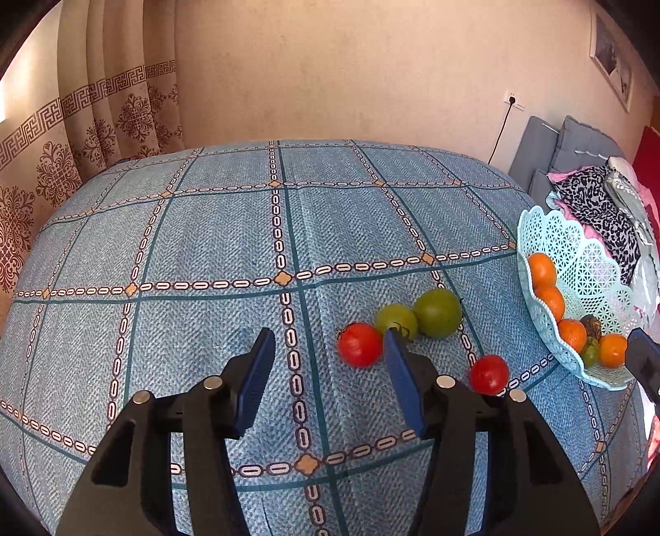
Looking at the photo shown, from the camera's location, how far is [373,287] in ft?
0.629

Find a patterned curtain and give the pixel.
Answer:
[82,136]

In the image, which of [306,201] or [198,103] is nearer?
[306,201]

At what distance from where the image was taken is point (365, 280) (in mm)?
196

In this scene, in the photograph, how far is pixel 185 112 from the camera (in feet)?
2.450

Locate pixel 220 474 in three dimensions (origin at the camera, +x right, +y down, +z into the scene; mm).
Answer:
(-25, 47, 41)

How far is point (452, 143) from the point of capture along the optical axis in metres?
1.027

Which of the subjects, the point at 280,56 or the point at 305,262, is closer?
the point at 305,262

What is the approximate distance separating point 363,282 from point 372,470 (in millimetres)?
134

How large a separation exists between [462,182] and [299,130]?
2.647ft

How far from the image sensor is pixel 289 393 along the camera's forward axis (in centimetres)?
13.4

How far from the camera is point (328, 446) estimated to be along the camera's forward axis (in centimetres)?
11.5

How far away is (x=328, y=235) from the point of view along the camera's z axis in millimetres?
217

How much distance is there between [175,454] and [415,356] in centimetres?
14.0

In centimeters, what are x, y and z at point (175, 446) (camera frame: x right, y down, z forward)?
(-8.6, 10.0, 9.9)

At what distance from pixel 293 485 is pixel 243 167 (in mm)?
328

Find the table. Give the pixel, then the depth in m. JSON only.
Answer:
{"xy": [206, 248], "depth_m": 0.197}

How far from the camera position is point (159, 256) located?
181mm

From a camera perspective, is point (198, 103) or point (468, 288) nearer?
point (468, 288)
